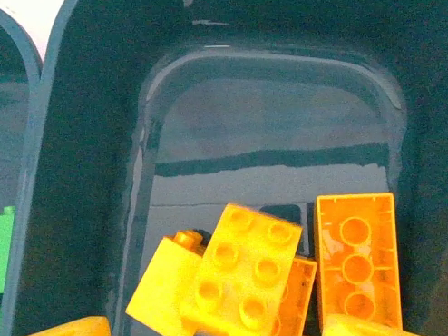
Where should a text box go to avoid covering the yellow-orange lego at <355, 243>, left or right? Left.
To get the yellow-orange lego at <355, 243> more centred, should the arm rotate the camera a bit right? Yes.
